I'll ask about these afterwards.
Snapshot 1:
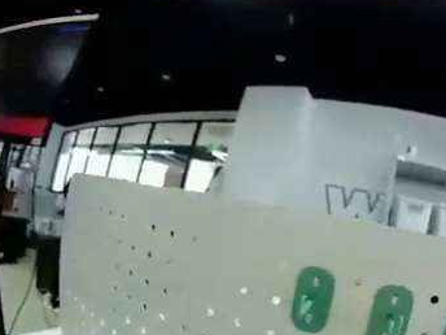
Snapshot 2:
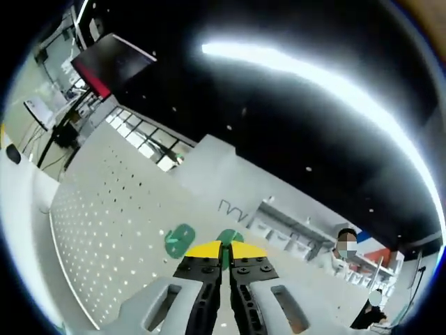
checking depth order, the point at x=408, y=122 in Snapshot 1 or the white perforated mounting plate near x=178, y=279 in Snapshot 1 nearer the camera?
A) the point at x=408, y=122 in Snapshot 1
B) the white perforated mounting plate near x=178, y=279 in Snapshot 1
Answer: B
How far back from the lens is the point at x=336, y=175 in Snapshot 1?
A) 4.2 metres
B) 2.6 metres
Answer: B
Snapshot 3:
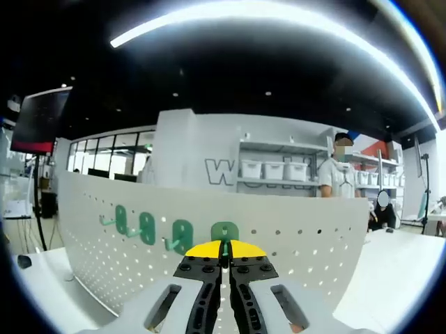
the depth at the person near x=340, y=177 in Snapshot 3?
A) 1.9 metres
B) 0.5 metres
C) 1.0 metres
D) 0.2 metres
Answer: C
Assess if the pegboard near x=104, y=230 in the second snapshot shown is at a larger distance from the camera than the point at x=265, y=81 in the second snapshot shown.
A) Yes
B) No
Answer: B
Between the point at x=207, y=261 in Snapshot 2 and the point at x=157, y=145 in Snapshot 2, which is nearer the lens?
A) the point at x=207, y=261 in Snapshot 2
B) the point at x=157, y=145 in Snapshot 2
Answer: A
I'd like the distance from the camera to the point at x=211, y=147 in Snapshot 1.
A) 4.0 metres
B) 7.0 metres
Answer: A
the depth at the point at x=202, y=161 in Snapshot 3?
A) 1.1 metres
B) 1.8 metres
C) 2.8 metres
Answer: C
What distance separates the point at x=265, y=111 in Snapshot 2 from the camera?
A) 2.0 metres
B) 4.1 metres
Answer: A
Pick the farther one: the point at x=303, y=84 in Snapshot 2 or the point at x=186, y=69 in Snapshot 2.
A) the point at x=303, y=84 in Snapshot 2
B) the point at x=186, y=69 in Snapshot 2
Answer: B
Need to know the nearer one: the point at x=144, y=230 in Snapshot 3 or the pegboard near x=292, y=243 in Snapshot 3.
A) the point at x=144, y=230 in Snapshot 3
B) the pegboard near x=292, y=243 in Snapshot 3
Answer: B
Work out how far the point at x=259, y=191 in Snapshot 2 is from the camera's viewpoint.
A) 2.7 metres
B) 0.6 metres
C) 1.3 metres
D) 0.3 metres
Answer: A
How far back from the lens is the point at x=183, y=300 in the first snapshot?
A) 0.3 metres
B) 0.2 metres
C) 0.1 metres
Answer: B
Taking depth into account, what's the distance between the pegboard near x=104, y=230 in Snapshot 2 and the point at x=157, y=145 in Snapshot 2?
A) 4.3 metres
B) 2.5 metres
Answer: A
